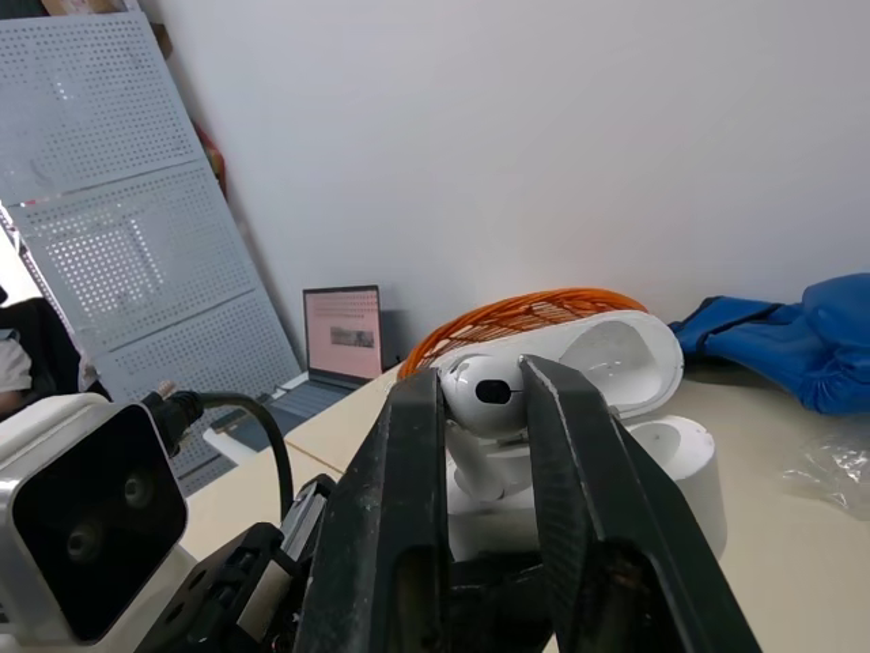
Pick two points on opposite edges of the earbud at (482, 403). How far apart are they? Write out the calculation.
Real size ≈ 1.5 cm
Opposite edges: (479, 356), (485, 439)
Size in the image = √((485 − 479)² + (439 − 356)²) = 83 px
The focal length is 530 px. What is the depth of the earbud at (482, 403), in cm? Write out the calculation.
Depth = focal length × real size ÷ size in the image = 530 × 1.5 ÷ 83 = 9.6 cm
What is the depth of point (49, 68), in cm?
117.6
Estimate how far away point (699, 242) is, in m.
0.582
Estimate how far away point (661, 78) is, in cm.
54.2
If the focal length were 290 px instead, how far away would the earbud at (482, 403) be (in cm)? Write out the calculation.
Depth = focal length × real size ÷ size in the image = 290 × 1.5 ÷ 83 = 5.2 cm
